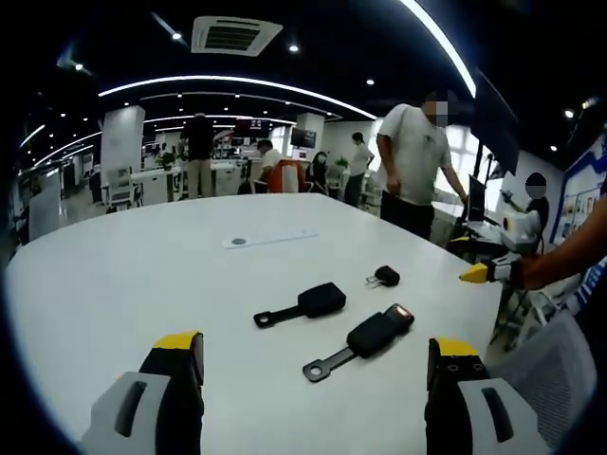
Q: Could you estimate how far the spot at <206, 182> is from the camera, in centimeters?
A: 267.0 cm
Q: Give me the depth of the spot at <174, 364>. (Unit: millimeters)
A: 60 mm
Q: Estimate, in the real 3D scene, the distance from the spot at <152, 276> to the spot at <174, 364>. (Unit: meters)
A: 0.388 m
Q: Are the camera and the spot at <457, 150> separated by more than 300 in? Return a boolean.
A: false
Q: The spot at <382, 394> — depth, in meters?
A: 0.193 m
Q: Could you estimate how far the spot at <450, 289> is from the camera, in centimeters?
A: 43.7 cm
